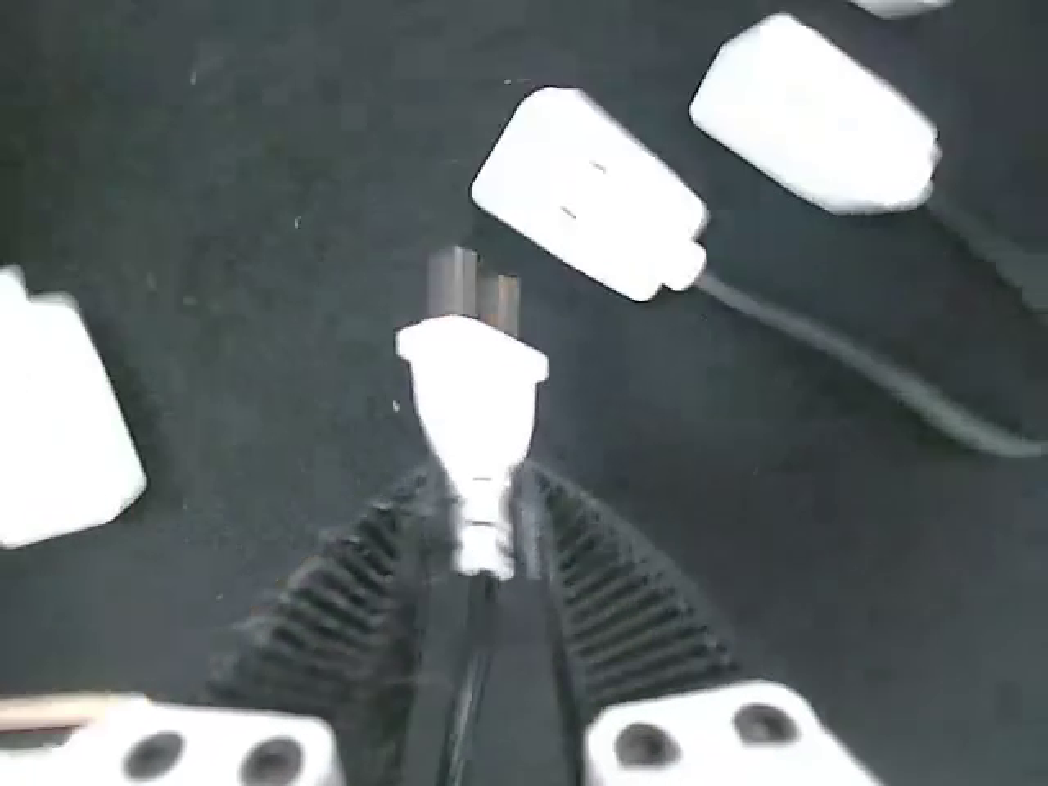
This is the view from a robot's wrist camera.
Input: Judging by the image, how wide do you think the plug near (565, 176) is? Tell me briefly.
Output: About 1.2 in, judging by the image.
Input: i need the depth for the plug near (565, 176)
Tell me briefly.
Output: Depth: 6.6 in.
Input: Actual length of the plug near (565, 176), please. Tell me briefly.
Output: I'd put the plug near (565, 176) at 2.3 in.
